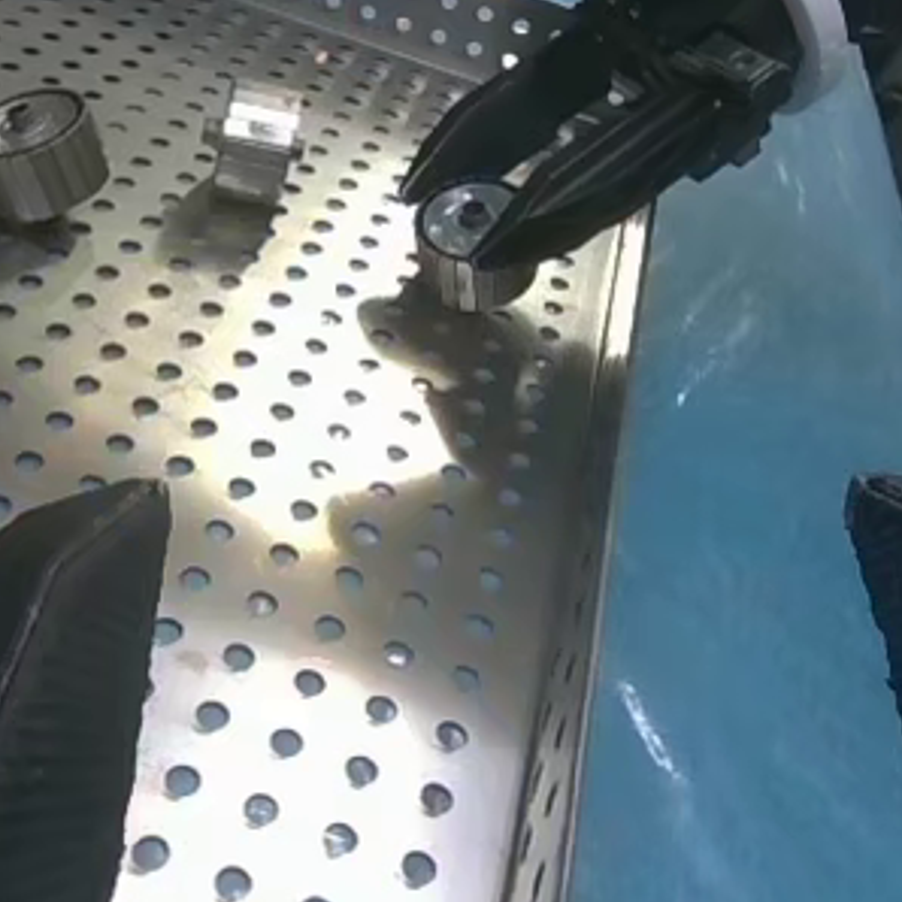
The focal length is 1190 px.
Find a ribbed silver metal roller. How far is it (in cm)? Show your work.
Location: (34, 152)
Edges: (11, 101), (62, 214)
Span in pixels = √((62 − 11)² + (214 − 101)²) = 124 px
Physical span ≈ 3.4 cm
Distance = focal length × physical span / span in pixels = 1190 × 3.4 / 124 = 32.6 cm
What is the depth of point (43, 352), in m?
0.276
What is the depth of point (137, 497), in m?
0.098
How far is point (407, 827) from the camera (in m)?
0.204
